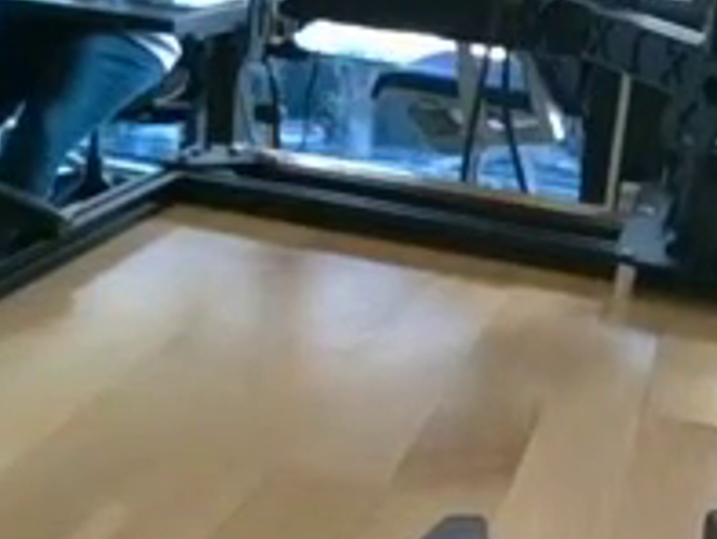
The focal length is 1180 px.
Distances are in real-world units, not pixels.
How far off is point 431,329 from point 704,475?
0.598ft

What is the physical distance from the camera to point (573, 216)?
787 mm

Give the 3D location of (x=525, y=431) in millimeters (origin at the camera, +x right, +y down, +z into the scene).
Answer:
(77, 74, 530)

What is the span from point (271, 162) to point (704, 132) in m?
0.30

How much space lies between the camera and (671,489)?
48.9 cm

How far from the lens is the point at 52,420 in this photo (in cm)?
49.4

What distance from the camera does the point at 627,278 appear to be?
0.72 meters

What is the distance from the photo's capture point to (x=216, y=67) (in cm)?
227.7

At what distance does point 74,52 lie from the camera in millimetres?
2151

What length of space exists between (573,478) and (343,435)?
0.329 feet

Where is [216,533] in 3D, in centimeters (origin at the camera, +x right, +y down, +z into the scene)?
(-5.0, 9.5, 42.4)

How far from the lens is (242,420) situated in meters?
0.51

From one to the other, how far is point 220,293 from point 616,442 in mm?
240

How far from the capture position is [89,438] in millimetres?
483

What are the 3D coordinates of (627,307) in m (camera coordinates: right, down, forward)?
(0.161, 0.023, 0.693)

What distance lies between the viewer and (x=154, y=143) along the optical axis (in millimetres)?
2621
